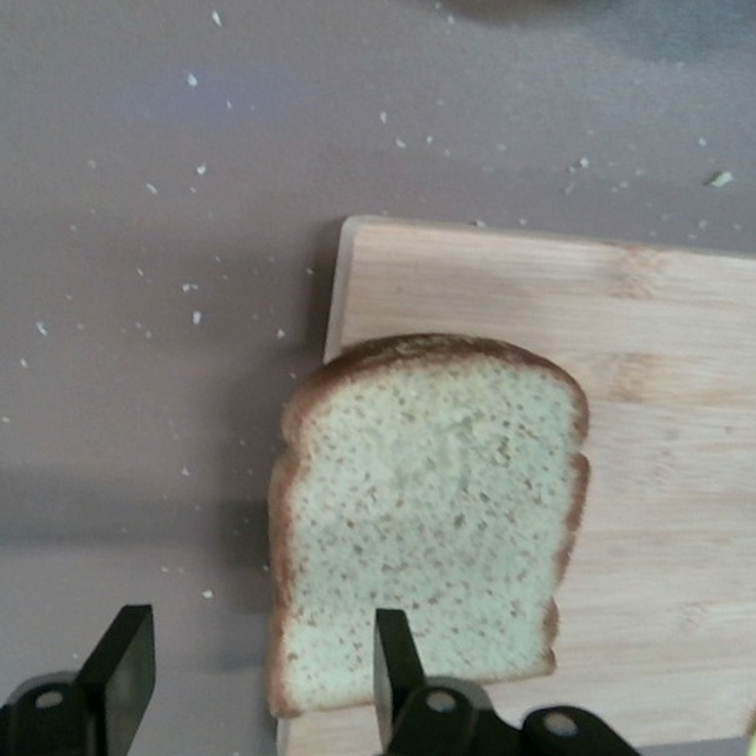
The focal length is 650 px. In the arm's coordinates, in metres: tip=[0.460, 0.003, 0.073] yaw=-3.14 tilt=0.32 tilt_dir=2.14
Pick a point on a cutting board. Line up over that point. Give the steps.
Cutting board: pixel (703, 357)
Where the gripper would land: (238, 488)
Offset right in the picture ≈ 0.167 m
Offset up in the picture ≈ 0.046 m
Picture right, in the arm's axes = (cos(yaw), sin(yaw)) = (cos(-3.14), sin(-3.14)) = (-1.000, -0.002)
Picture up, in the arm's axes = (-sin(yaw), cos(yaw)) = (0.002, -1.000)
Move = offset right × picture right + offset up × picture up = 0.167 × (-1.000, -0.002) + 0.046 × (0.002, -1.000) = (-0.167, -0.046) m
Target = tip + move = (0.460, 0.003) + (-0.167, -0.046) = (0.293, -0.043) m
Distance to move = √((-0.167)² + (-0.046)²) = 0.173 m
Lined up before the move (within 0.02 m)? 0.173 ≥ 0.02, so no
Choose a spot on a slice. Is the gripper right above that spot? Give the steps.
Slice: pixel (427, 494)
Where the gripper would land: (238, 488)
Offset right in the picture ≈ 0.059 m
Offset up in the picture ≈ 0.010 m
Picture right, in the arm's axes = (cos(yaw), sin(yaw)) = (cos(-3.14), sin(-3.14)) = (-1.000, -0.002)
Picture up, in the arm's axes = (-sin(yaw), cos(yaw)) = (0.002, -1.000)
Move = offset right × picture right + offset up × picture up = 0.059 × (-1.000, -0.002) + 0.010 × (0.002, -1.000) = (-0.059, -0.010) m
Target = tip + move = (0.460, 0.003) + (-0.059, -0.010) = (0.401, -0.007) m
Distance to move = √((-0.059)² + (-0.010)²) = 0.060 m
Lined up (within 0.02 m)? 0.060 ≥ 0.02, so no
